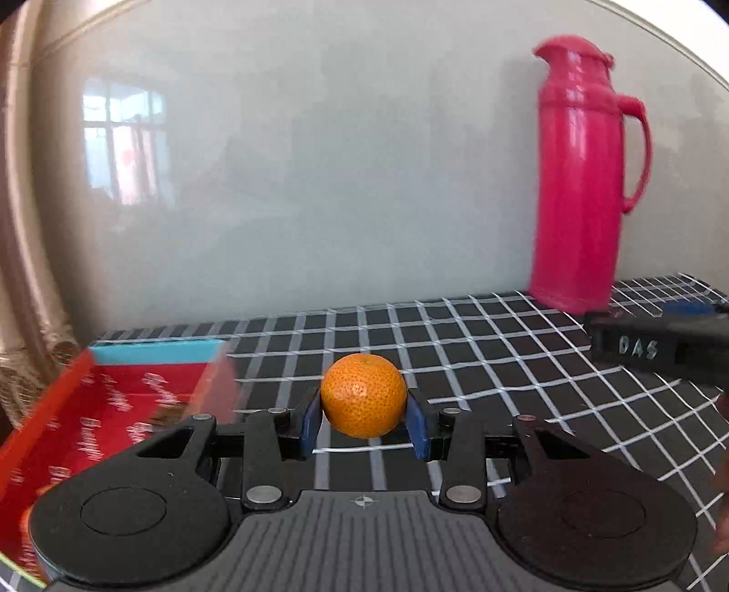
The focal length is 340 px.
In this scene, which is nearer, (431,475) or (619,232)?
(431,475)

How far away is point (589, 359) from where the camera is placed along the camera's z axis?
0.312 metres

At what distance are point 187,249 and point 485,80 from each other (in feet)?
1.642

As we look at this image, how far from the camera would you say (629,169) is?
435 millimetres

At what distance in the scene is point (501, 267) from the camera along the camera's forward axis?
494mm

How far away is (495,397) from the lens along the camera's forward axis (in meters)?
0.281

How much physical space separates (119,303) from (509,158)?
0.663 metres

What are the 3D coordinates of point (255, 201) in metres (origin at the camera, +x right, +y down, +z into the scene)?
(-0.150, -0.153, 0.430)

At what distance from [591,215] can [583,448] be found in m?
0.406

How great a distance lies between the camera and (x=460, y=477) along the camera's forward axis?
0.067 m

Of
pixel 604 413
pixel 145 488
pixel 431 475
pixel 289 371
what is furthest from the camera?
pixel 289 371

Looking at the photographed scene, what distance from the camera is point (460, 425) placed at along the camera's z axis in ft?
0.298

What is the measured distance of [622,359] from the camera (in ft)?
0.428

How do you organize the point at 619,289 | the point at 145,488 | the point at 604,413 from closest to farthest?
1. the point at 145,488
2. the point at 604,413
3. the point at 619,289

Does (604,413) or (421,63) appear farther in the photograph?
(421,63)

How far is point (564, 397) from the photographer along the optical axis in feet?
0.880

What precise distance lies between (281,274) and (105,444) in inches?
12.83

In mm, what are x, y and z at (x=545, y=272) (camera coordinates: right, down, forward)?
(256, -58, 429)

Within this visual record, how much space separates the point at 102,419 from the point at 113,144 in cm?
39.9

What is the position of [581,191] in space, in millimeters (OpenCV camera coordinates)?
(278, -158, 351)

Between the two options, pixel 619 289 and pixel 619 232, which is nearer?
pixel 619 232

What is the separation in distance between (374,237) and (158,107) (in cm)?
38.1

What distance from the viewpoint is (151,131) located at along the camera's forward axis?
1.204 ft
